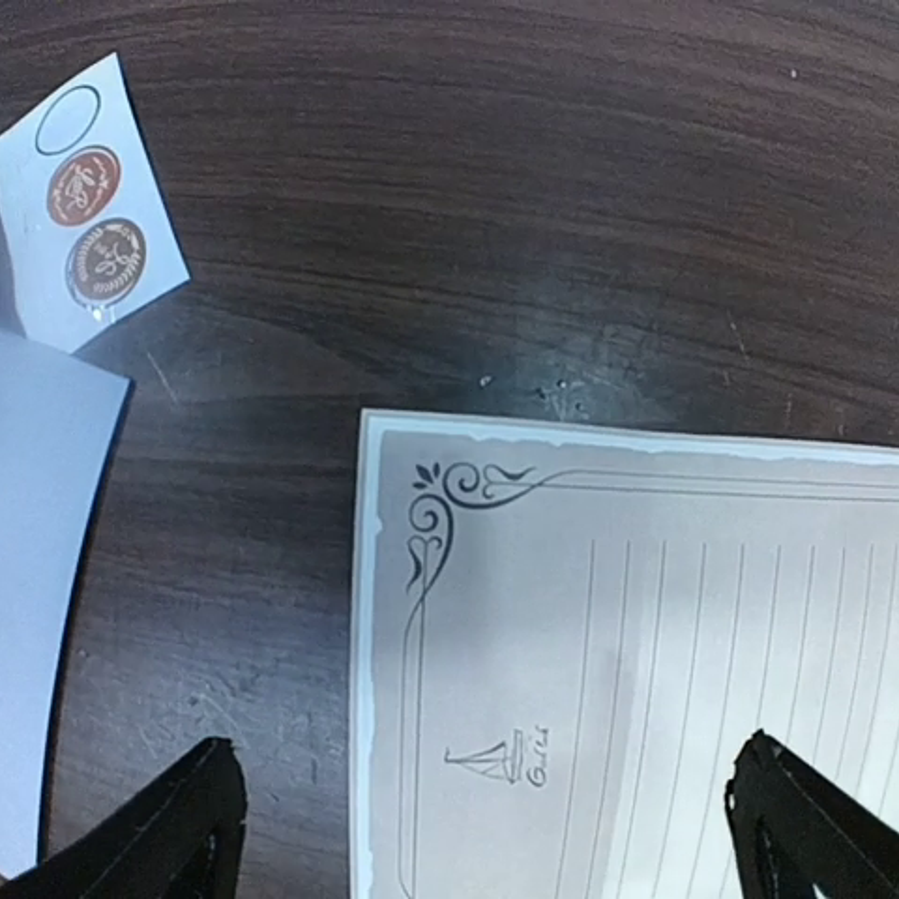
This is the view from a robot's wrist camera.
Q1. From the spot where the gripper fingertips meet, where is the round sticker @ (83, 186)? I want three numbers in m, along the camera axes x right, y down, z forward.
A1. (-0.145, -0.149, 0.095)

